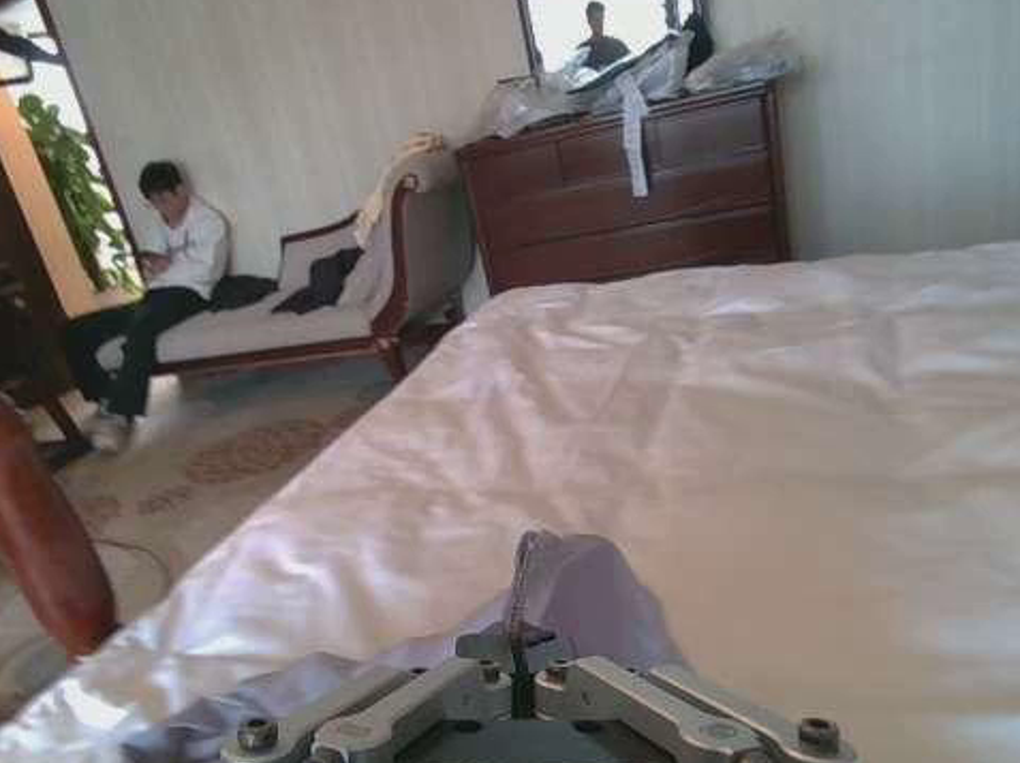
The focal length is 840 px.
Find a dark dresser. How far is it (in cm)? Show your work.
Pixel: (559, 214)
Edge pixels: (475, 221), (781, 170)
Size in the image = √((781 − 475)² + (221 − 170)²) = 310 px
Actual size ≈ 114.1 cm
Depth = focal length × actual size / size in the image = 840 × 114.1 / 310 = 309.2 cm
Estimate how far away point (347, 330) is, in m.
3.45
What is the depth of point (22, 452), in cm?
95.8
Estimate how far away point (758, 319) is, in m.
1.35
